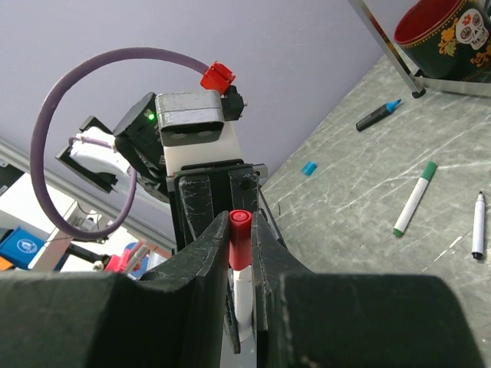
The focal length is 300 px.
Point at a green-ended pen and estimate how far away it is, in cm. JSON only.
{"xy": [425, 178], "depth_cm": 43.1}
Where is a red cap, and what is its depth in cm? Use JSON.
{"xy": [241, 218], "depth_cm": 13.9}
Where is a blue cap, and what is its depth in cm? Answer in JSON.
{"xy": [311, 166], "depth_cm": 68.9}
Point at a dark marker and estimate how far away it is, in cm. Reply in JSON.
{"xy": [387, 109], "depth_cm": 58.7}
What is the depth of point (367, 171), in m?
0.547
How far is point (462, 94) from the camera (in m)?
0.480
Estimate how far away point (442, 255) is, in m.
0.357
